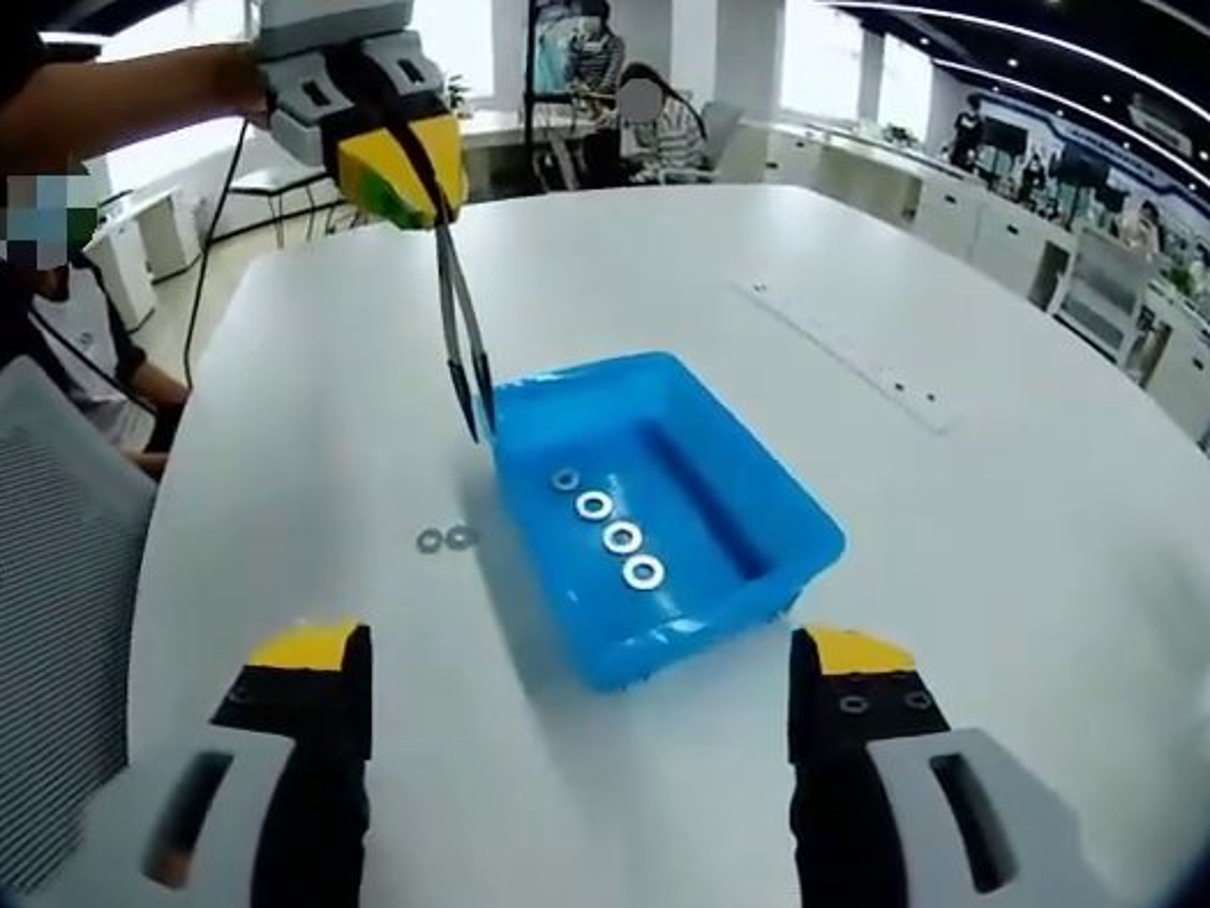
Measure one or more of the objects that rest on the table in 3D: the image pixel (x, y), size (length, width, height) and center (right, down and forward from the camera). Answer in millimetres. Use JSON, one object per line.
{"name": "blue plastic tray", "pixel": [737, 539], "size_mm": [174, 124, 52], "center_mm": [19, 24, 241]}

